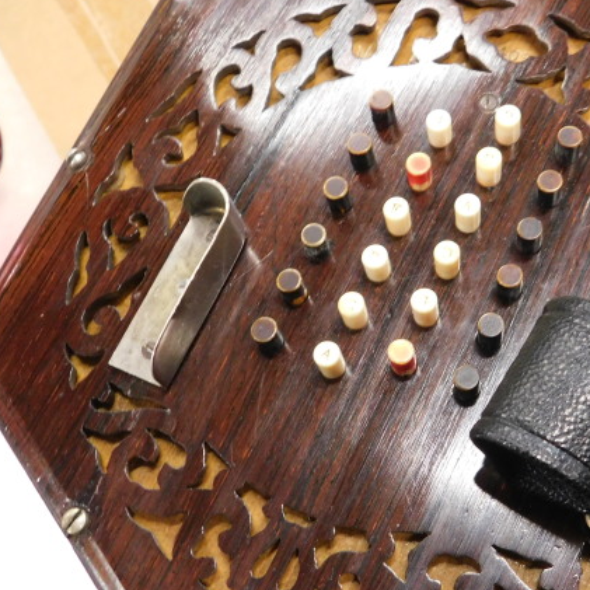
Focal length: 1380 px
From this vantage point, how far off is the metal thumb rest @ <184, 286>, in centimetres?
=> It's about 28.4 centimetres away.
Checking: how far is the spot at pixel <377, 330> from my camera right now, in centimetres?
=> 28.3 centimetres from the camera.
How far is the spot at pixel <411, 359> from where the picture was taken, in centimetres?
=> Close to 27.5 centimetres.
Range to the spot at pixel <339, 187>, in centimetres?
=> 28.6 centimetres or so.
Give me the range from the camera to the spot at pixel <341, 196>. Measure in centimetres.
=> 28.6 centimetres, roughly.
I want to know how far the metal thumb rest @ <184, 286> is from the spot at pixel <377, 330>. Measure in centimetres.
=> Around 4.1 centimetres.
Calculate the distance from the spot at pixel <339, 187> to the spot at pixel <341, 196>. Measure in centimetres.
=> About 0.2 centimetres, straight-line.
